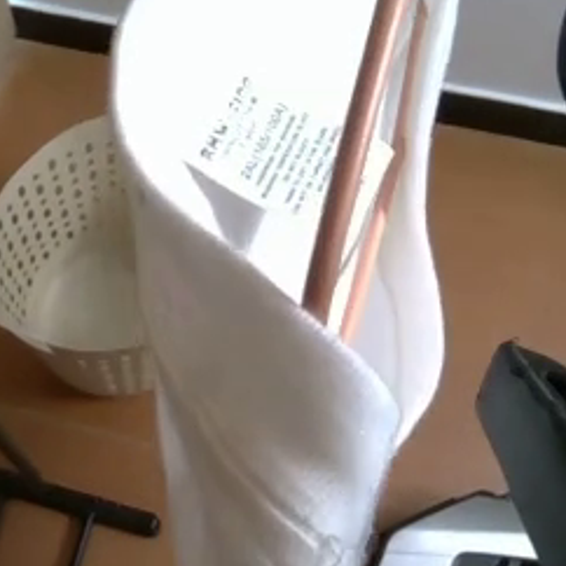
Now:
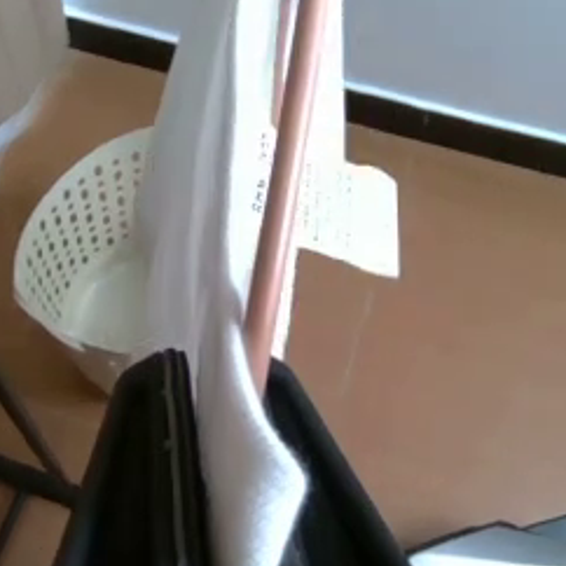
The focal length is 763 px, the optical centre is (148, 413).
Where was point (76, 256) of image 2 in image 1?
[36, 252]
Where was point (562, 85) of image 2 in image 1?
[511, 46]
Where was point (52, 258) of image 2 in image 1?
[12, 257]
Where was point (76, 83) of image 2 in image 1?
[25, 73]
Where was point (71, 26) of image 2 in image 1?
[16, 16]
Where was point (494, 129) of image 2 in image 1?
[446, 95]
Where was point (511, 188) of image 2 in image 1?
[466, 153]
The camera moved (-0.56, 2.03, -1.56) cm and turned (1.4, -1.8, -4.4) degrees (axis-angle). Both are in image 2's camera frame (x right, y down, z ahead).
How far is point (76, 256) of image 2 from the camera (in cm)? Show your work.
Same point in image 1: (36, 252)
Lens distortion: small
Without the rotation = (36, 252) rotated by (-1.4, 1.8, 4.4) degrees = (73, 265)
Parallax in y = 265 − 256 = 9 px, too small to triangulate
Estimated depth ≈ 139.3 cm
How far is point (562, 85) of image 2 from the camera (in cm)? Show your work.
Same point in image 1: (511, 46)
Lens distortion: too large to triangulate
Estimated depth ≈ 137.9 cm
